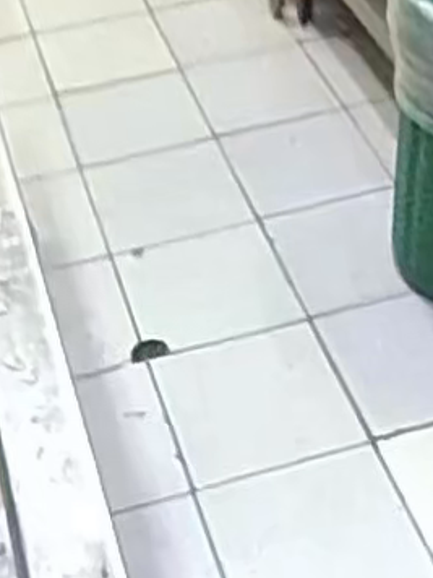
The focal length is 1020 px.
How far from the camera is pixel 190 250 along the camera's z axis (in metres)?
2.023

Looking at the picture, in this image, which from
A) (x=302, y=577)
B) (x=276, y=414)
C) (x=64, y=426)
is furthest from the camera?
(x=276, y=414)

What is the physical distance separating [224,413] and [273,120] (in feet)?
2.648

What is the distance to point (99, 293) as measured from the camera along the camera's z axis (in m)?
1.924

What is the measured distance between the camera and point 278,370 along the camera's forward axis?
1723 mm

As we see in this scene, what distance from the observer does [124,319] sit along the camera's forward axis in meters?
1.869

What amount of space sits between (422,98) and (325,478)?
594mm

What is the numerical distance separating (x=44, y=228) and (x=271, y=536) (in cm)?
77.0

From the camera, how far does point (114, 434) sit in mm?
1665

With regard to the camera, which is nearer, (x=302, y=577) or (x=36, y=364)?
(x=36, y=364)

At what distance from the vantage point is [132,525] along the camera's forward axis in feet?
5.060

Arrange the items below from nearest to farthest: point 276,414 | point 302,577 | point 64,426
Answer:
point 64,426, point 302,577, point 276,414

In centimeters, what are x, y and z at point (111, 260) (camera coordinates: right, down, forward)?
(-20.2, -5.2, 198.8)

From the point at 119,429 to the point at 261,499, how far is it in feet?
0.882

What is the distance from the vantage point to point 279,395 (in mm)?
1689

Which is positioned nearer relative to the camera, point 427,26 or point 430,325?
point 427,26

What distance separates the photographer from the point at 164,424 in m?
1.656

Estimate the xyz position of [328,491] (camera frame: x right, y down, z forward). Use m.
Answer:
(0.175, 0.315, 1.574)

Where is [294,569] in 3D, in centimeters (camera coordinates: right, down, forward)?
(11.5, 41.3, 147.8)

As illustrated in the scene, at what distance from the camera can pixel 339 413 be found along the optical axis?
5.463ft

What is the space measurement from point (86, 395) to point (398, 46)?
0.745 m

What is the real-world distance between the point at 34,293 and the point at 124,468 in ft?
3.208
